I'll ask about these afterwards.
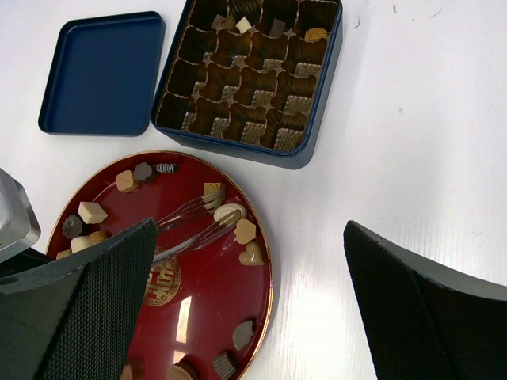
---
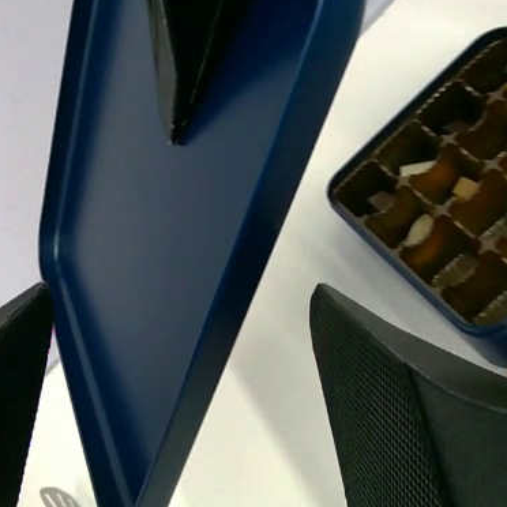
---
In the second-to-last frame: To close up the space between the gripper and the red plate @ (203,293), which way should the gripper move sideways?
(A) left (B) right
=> (A) left
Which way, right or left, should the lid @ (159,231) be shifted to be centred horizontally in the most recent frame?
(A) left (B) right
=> (B) right
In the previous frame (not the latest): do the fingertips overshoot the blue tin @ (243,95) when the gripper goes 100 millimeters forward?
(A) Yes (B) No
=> (B) No
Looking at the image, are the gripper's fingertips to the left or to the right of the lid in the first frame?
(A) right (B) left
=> (A) right
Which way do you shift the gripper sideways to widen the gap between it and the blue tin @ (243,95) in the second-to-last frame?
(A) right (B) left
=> (A) right
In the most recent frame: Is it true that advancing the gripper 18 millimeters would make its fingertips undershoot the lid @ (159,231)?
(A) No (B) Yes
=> (B) Yes
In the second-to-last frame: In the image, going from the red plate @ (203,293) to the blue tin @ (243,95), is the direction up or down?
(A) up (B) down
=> (A) up
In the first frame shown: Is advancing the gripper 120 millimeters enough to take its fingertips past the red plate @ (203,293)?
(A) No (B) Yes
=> (B) Yes
